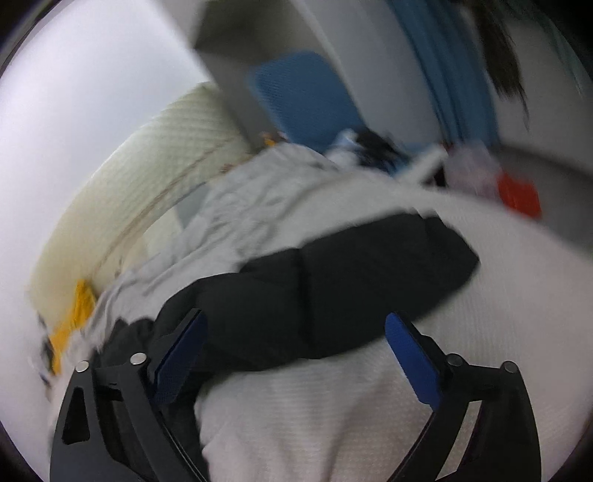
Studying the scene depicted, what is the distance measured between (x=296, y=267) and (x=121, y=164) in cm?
109.6

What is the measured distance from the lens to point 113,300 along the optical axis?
0.560 metres

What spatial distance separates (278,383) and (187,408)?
0.145 metres

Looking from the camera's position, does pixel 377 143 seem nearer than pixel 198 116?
Yes

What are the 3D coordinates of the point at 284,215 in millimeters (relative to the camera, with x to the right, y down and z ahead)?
(-21, -63, 454)

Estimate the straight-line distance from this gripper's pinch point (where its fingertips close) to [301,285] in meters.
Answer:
0.101

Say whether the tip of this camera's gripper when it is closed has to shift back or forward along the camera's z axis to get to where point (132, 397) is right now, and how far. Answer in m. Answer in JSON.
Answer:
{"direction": "back", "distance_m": 0.086}

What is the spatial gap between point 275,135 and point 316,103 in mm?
422

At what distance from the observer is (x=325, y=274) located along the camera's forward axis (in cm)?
23.3

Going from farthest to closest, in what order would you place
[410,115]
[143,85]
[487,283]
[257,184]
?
[410,115], [143,85], [257,184], [487,283]

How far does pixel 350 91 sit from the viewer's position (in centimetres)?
78.8

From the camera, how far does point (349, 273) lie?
0.229 metres

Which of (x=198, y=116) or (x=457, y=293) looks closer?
(x=457, y=293)

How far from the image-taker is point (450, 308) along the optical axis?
18.2 cm

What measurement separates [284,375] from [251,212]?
1.340ft

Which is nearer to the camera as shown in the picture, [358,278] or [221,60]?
[358,278]

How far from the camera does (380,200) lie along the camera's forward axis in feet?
1.170

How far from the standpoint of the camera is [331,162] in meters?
0.717

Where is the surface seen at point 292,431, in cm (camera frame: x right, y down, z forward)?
(-0.2, 17.8, 16.7)

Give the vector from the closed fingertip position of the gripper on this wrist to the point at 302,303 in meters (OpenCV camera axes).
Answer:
(0.006, 0.019, 0.090)

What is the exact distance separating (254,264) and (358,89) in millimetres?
938

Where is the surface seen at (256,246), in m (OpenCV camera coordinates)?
(-0.073, -0.002, 0.433)

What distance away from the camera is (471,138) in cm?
104.4

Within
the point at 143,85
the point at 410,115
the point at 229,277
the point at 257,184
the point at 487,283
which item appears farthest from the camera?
the point at 410,115

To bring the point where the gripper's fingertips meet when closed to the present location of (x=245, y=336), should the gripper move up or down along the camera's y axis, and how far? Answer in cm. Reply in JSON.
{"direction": "down", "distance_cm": 5.7}

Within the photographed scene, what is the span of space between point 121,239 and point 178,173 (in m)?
0.453

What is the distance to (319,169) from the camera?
60.4 centimetres
